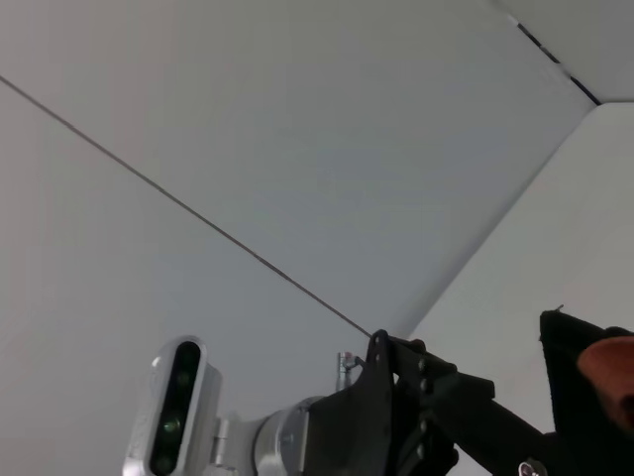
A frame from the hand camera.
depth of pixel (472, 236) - 0.77 meters.
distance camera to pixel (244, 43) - 0.66 meters.
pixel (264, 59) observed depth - 0.67 meters.
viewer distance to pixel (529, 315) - 0.60 meters.
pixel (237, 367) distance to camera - 0.74 meters.
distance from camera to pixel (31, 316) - 0.68 meters.
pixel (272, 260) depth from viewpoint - 0.72 meters.
